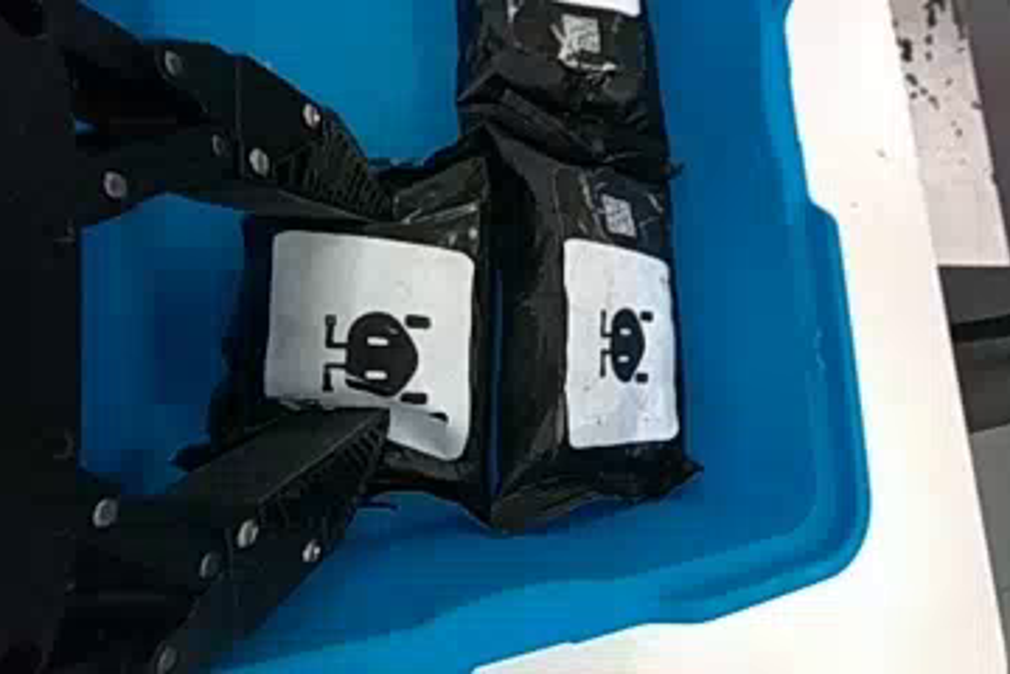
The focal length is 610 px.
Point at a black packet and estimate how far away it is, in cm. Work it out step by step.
Location: (590, 386)
Opposite edges: (596, 497), (601, 165)
Size in the image = sqrt((601 - 596)^2 + (497 - 165)^2) = 332 px
True size ≈ 11.4 cm
Depth = focal length * true size / size in the image = 610 * 11.4 / 332 = 20.9 cm
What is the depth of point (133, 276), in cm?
17.2
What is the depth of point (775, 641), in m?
0.257
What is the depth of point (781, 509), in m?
0.201
